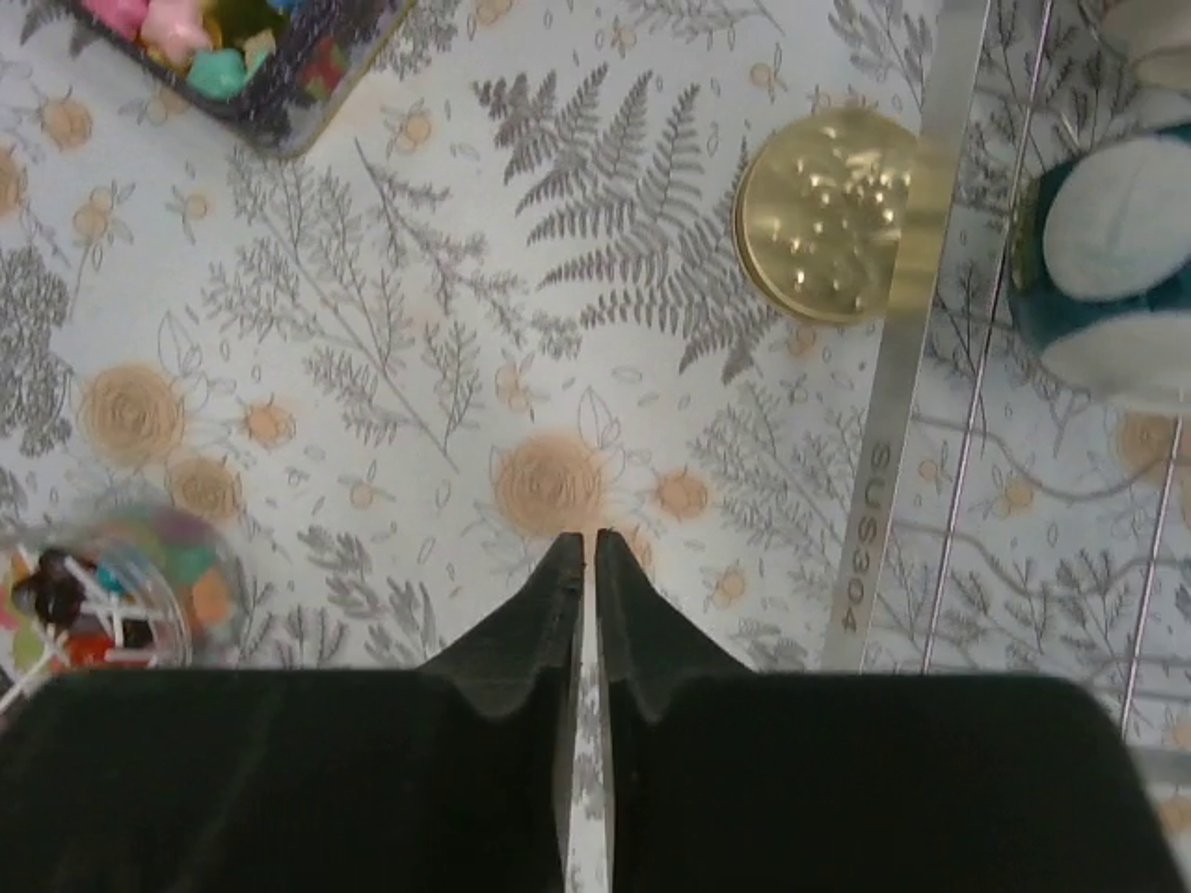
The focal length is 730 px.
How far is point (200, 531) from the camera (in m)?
0.299
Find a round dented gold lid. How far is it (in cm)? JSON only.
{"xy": [825, 186], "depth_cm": 28.8}
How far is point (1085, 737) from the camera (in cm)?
3.2
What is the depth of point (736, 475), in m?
0.308
